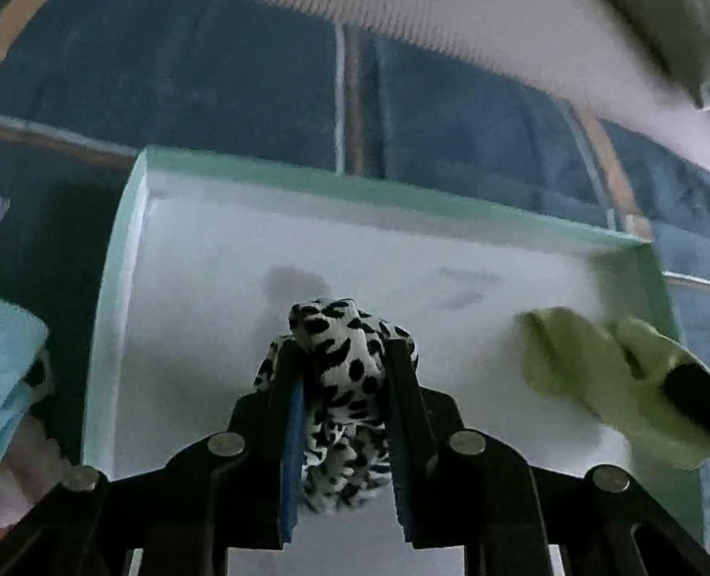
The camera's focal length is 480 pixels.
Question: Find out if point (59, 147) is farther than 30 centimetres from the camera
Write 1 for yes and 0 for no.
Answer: 0

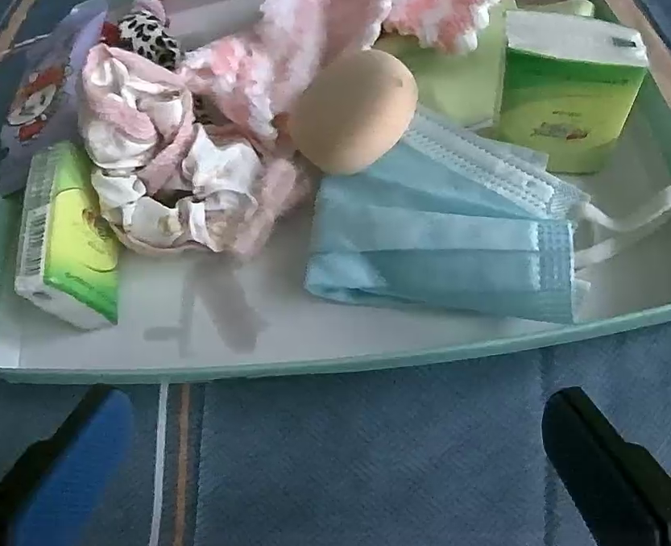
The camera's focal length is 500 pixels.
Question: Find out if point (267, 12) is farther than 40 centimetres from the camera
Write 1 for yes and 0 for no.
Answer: 0

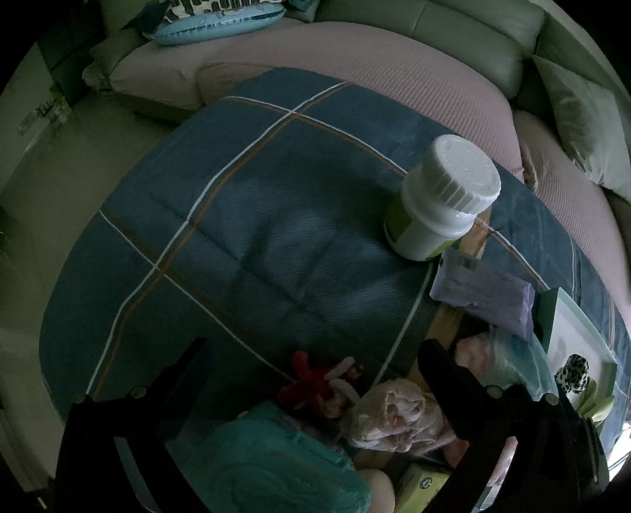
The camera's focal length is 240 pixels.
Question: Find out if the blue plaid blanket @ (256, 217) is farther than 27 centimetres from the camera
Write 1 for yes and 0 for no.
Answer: 0

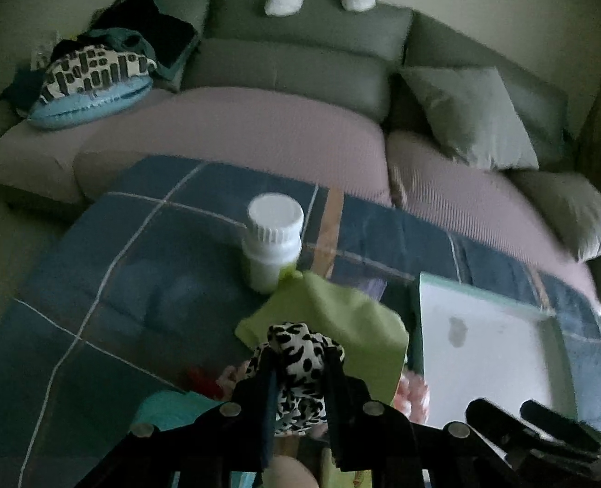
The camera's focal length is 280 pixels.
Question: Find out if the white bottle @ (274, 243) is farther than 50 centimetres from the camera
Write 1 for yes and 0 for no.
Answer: 0

